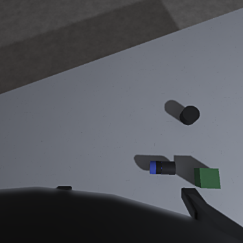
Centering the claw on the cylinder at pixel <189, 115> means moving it 11 centimeters right and 5 centimeters up.
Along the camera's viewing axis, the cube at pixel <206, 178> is 28 centimeters out.
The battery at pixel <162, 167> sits 21 centimeters from the gripper's fingertips.
